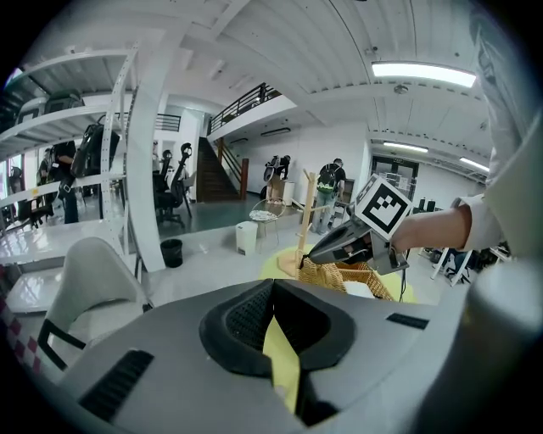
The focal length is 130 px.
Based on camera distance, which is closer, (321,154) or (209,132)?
(321,154)

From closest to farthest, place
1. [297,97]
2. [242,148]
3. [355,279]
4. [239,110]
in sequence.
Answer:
1. [355,279]
2. [297,97]
3. [239,110]
4. [242,148]

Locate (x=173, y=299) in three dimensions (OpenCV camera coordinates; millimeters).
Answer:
(-866, 745, 846)

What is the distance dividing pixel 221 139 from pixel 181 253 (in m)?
4.885

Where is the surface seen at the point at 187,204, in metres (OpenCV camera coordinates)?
(-1.339, -0.179, 1.840)

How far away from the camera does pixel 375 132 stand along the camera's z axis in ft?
8.581

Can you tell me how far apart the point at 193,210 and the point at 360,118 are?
4320 mm

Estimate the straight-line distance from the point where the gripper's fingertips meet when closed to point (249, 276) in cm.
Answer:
140.3

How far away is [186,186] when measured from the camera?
1797 millimetres

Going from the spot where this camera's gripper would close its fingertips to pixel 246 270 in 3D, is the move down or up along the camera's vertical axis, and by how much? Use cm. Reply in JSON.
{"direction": "down", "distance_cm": 59.2}

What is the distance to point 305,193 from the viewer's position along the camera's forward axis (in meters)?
3.746

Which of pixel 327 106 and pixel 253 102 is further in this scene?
pixel 253 102

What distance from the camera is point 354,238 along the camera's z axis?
0.573 ft

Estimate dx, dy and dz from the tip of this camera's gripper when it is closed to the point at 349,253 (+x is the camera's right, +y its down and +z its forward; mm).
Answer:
(121, 9, 77)

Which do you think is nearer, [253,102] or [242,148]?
[253,102]

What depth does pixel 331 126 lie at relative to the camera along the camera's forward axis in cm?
283.9

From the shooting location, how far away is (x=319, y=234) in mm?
2702

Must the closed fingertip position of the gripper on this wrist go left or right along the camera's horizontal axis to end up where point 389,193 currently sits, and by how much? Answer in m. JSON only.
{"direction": "right", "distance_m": 0.156}

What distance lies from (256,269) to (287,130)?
11.806ft

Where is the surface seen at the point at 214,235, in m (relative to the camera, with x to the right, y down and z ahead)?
(-0.795, 0.271, 1.683)

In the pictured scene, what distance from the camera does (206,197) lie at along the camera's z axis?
3.272 m

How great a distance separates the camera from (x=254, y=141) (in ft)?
15.536

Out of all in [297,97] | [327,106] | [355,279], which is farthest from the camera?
[327,106]

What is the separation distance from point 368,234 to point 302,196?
379.3 cm

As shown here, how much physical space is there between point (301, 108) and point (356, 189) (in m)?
2.246

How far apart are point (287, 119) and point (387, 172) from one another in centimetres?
422.0

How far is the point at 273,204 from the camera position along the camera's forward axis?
375.8 centimetres
